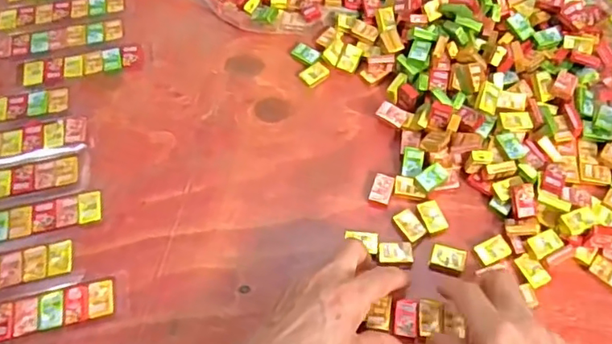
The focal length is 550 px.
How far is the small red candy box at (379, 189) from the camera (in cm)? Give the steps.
Endpoints: (386, 174), (376, 204)
Physical span ≈ 2.5 cm
Span in the image = √((386 − 376)² + (204 − 174)²) = 32 px
Depth = focal length × physical span / span in the image = 550 × 2.5 / 32 = 43.0 cm
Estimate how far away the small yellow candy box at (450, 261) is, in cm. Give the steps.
Endpoints: (429, 255), (466, 265)
Physical span ≈ 2.9 cm
Span in the image = √((466 − 429)² + (265 − 255)²) = 38 px
Depth = focal length × physical span / span in the image = 550 × 2.9 / 38 = 42.0 cm
